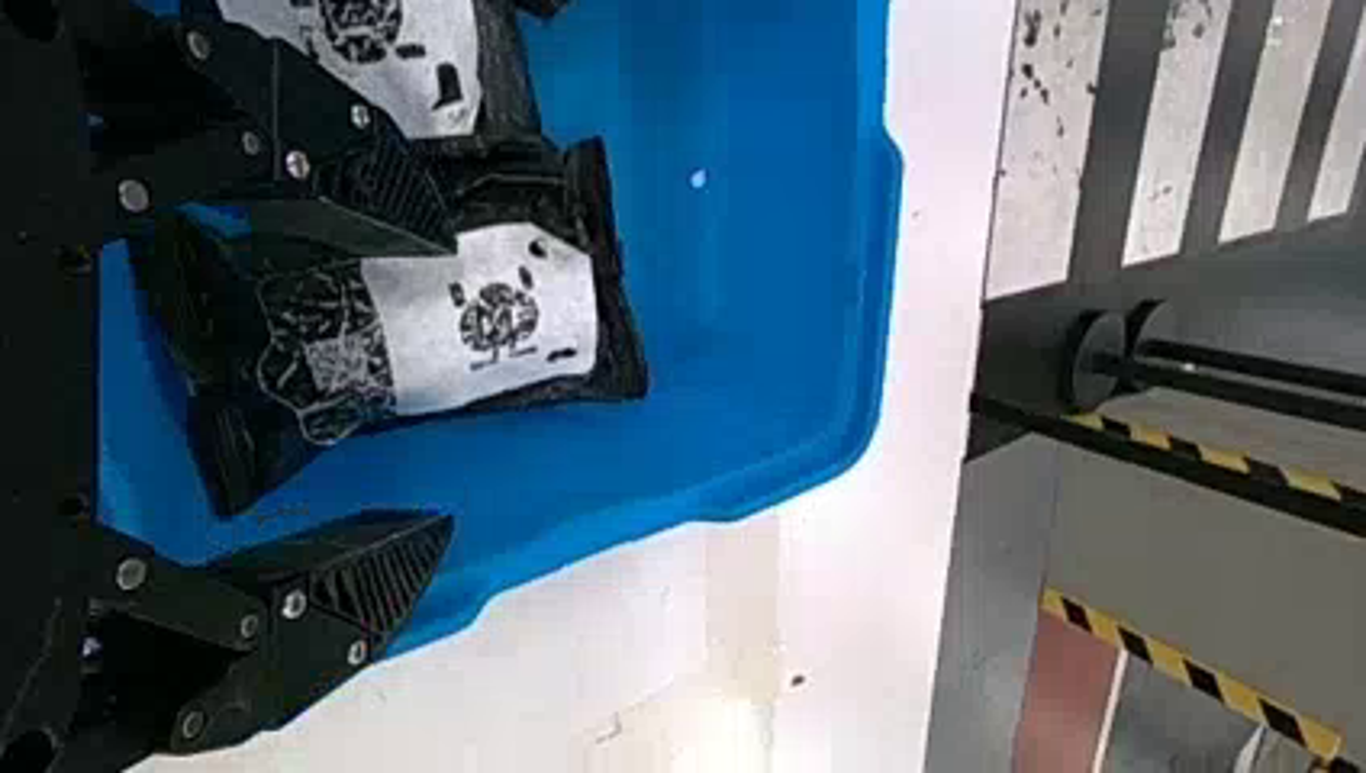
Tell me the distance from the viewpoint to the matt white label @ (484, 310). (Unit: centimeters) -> 20.2 cm.
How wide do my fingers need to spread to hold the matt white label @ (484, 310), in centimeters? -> 6.4 cm.
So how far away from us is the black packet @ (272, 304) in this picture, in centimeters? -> 17.5 cm.
